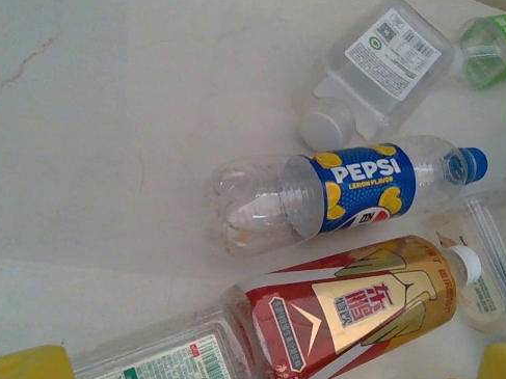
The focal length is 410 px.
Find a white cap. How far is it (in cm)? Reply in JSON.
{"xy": [328, 123], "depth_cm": 30.0}
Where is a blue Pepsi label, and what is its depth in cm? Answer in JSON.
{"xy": [368, 182], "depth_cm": 27.0}
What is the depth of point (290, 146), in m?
0.333
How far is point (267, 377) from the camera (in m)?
0.202
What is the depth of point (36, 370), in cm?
8.2
